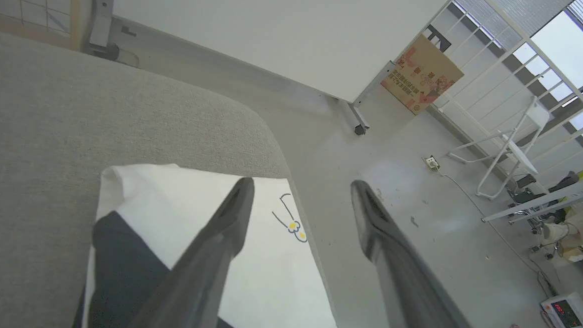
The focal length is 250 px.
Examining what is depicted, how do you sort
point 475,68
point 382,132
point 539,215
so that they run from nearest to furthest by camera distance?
1. point 382,132
2. point 539,215
3. point 475,68

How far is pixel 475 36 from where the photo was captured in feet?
7.99

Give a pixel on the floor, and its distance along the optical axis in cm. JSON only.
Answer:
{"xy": [462, 257], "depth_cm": 121.5}

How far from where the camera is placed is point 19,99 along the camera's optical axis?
7.28 inches

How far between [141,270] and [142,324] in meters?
0.13

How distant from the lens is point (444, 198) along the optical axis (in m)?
1.51

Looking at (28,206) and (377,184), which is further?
(377,184)

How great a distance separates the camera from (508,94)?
8.165 ft

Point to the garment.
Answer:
(198, 209)

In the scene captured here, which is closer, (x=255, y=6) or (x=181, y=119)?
(x=181, y=119)

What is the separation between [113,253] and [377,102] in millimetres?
2042

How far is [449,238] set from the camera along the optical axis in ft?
4.11

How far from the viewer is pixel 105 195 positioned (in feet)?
0.58

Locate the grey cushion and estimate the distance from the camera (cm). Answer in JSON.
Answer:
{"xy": [48, 134], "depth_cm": 18.2}

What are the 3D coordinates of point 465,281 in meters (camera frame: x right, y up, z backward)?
(0.805, -0.544, -1.107)

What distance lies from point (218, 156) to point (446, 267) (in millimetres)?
1229

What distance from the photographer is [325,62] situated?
3.669ft

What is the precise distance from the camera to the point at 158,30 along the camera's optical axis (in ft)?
2.71

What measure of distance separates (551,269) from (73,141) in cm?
288.9

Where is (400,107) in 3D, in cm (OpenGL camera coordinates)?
(99.8, 51.5, -222.3)
